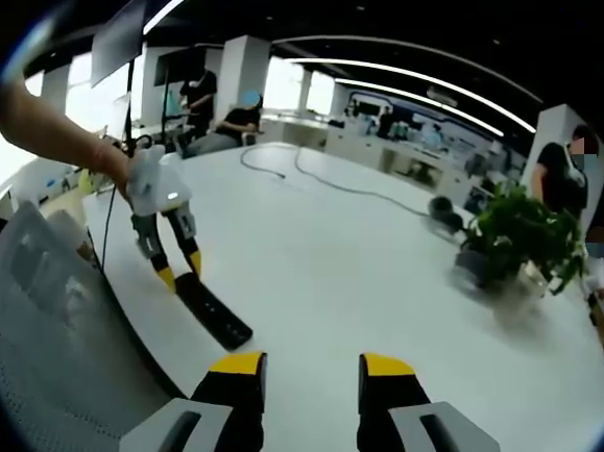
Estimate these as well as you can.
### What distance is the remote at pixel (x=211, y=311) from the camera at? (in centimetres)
About 25.8 cm.

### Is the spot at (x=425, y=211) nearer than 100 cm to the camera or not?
yes

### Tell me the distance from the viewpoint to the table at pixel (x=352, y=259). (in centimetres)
Roughly 41.6 cm from the viewpoint.

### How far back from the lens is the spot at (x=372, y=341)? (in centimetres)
Looks like 26.4 cm.

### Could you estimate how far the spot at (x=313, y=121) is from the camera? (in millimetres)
Maybe 3703 mm.

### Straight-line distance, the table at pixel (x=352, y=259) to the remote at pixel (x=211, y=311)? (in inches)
Looks like 10.7 in.

